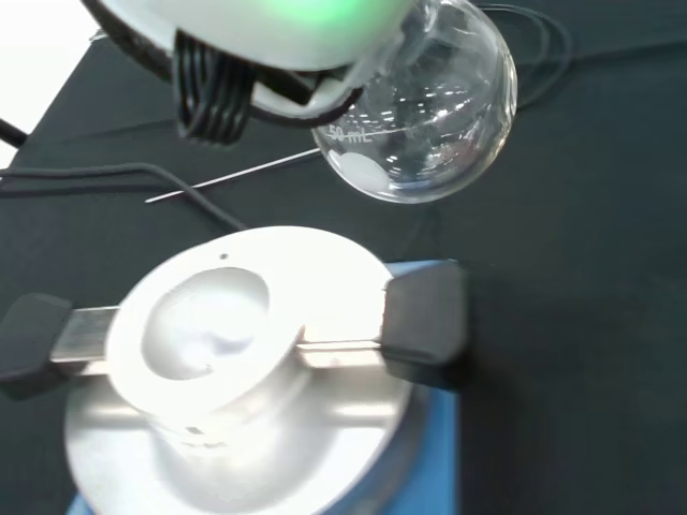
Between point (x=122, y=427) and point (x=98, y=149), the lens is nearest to point (x=122, y=427).
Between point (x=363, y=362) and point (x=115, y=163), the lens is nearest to point (x=363, y=362).
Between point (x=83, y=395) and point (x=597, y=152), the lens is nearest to point (x=83, y=395).
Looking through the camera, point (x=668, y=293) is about 0.34 metres away.
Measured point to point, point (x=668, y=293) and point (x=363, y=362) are 0.19 metres apart.
